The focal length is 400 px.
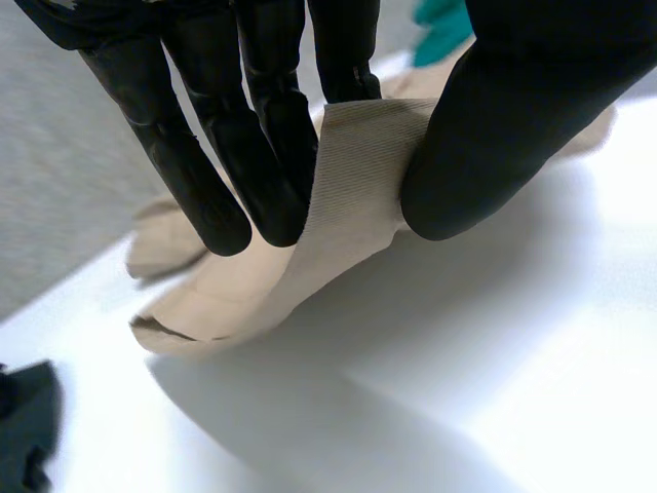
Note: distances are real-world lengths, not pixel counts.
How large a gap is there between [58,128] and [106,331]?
325mm

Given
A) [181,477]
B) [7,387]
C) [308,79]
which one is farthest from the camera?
[308,79]

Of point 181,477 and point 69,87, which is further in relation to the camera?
point 69,87

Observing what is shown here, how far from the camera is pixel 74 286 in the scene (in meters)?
0.540

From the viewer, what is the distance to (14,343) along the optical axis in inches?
18.07

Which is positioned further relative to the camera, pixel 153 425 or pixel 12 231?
pixel 12 231

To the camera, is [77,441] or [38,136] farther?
[38,136]

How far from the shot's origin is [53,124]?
545 mm

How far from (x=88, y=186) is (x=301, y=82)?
0.447 m

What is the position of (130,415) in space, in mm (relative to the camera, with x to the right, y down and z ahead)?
(-138, 115, 277)

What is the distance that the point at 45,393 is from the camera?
30.8 centimetres

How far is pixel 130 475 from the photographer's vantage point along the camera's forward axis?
0.235 m

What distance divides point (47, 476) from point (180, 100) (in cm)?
56.2

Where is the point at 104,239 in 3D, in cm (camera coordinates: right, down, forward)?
(-34.0, -1.5, 60.5)

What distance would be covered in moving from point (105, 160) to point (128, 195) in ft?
0.196

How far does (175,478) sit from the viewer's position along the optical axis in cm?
22.4

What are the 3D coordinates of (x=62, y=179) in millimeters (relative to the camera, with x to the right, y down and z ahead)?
(-374, -99, 559)

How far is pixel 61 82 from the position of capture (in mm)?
543

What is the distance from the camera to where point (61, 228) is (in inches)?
22.27

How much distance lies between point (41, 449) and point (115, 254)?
368mm

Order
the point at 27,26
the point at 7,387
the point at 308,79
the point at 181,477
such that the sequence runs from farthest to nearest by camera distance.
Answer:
the point at 308,79, the point at 27,26, the point at 7,387, the point at 181,477

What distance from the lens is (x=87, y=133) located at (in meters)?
0.573

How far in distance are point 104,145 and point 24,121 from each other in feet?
0.315
